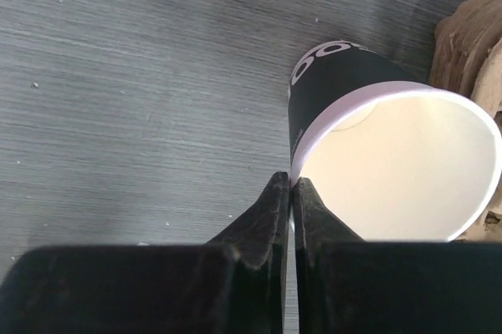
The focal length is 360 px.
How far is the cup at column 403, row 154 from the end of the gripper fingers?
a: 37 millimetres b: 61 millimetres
b
